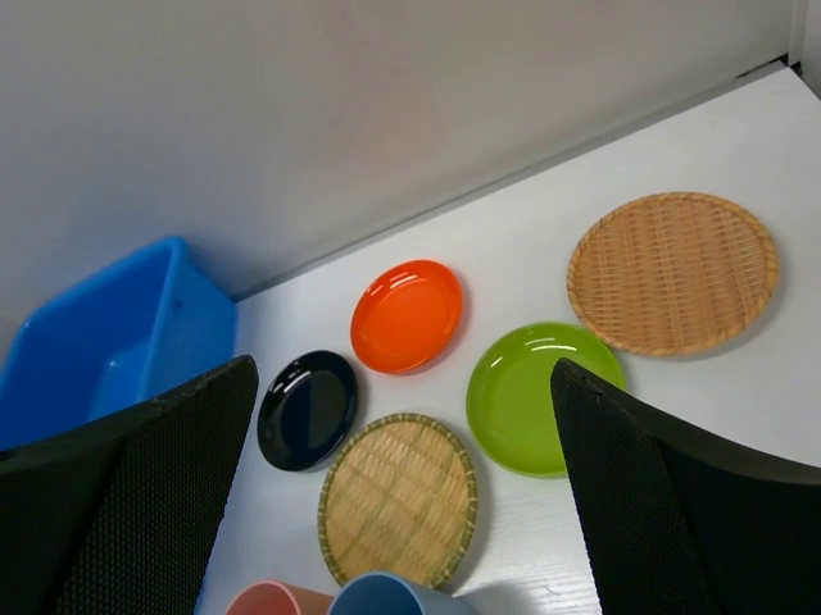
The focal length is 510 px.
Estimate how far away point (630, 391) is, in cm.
44.8
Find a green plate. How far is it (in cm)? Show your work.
Pixel: (511, 419)
Endpoints: (492, 458), (582, 328)
Size in the image = √((582 − 492)² + (458 − 328)²) = 158 px
True size ≈ 14.9 cm
Depth = focal length × true size ÷ size in the image = 510 × 14.9 ÷ 158 = 48.1 cm
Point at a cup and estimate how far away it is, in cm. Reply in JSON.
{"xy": [375, 592], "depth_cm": 36.6}
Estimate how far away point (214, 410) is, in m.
0.120
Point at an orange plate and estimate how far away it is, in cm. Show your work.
Pixel: (406, 314)
Endpoints: (362, 361), (452, 272)
Size in the image = √((452 − 362)² + (361 − 272)²) = 127 px
True size ≈ 15.0 cm
Depth = focal length × true size ÷ size in the image = 510 × 15.0 ÷ 127 = 60.2 cm
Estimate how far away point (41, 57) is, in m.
0.495
